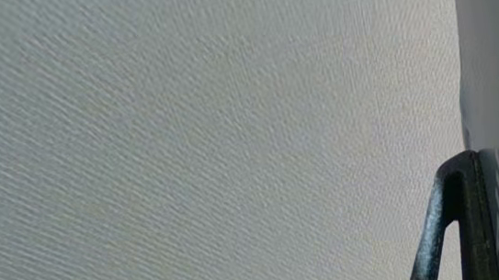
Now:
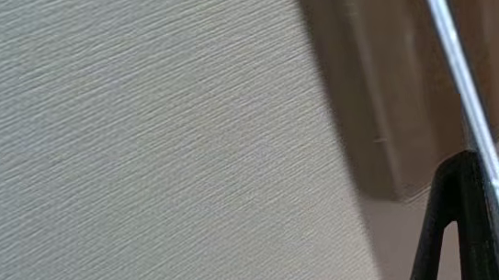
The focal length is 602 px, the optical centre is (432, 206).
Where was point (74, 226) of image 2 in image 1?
[379, 153]
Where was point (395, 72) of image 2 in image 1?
out of view
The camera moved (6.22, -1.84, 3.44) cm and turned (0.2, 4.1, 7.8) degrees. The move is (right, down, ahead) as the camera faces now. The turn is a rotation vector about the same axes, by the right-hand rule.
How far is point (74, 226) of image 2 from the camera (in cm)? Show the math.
In image 1: (379, 153)
Lens distortion: small
Corrected for the turn = (379, 153) rotated by (-0.2, -4.1, -7.8) degrees = (329, 165)
Shift in x = 329 − 74 = 255 px
Pixels from centre = 329 − 432 = -103 px
Depth = (focal length × move right − pixels from centre × move ahead) ÷ shift = (602 × 6.22 − (-103) × 3.44) ÷ 255 = (3744.44 − (-354.32)) ÷ 255 = 4098.76 ÷ 255 = 16.1 cm
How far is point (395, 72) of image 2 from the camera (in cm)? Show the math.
In image 1: out of view, so can't triangulate
Depth ≈ 19.2 cm
